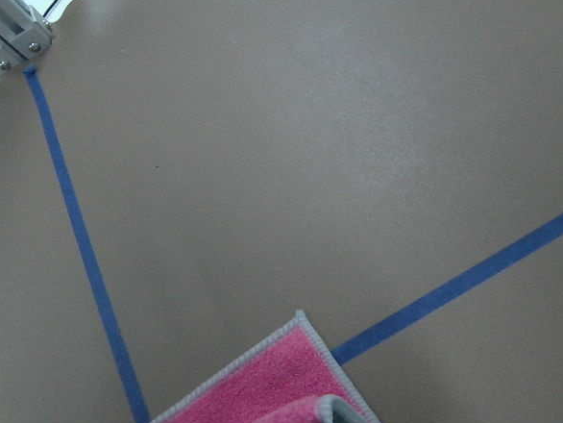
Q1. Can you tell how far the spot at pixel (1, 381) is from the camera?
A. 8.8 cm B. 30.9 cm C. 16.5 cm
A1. B

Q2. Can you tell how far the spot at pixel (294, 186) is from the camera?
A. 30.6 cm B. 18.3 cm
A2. A

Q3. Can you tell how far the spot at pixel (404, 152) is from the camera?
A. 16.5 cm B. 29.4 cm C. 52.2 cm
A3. B

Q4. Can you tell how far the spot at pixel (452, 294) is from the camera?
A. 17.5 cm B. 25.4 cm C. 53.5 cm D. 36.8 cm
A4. B

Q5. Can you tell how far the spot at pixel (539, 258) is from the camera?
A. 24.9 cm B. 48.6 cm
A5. A

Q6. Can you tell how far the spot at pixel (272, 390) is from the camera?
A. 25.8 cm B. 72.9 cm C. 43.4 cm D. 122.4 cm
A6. A

